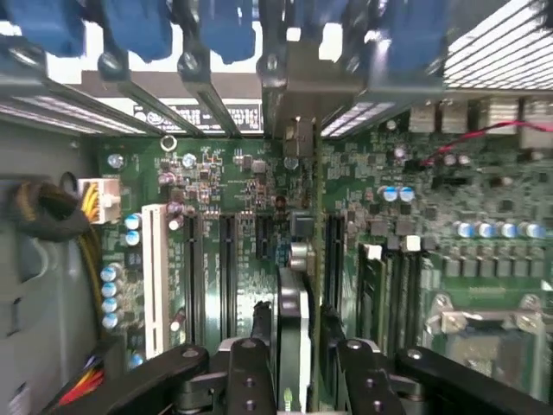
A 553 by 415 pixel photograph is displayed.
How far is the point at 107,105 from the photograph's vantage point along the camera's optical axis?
11.5cm

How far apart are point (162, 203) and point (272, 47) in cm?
13.2

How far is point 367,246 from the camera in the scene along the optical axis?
188 mm

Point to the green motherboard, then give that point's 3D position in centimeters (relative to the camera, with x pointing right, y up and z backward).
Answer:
(216, 181), at (-3.4, 1.7, -19.5)

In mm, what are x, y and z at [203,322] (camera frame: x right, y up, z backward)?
(-43, -65, -200)

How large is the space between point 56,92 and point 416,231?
0.185m

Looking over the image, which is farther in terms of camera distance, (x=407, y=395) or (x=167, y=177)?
(x=167, y=177)

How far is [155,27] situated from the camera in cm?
7.3

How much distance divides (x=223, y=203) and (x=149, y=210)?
1.58 inches

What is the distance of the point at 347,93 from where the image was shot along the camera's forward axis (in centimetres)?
9.5

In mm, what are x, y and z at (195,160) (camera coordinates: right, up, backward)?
(-46, 29, -193)

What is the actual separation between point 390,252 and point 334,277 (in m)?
0.035

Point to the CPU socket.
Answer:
(484, 336)

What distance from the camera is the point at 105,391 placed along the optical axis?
79mm

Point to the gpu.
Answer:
(293, 298)

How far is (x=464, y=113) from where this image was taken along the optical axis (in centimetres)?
17.9

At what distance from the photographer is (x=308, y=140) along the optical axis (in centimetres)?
13.7

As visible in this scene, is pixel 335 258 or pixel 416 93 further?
pixel 335 258

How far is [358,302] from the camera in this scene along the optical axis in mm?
203
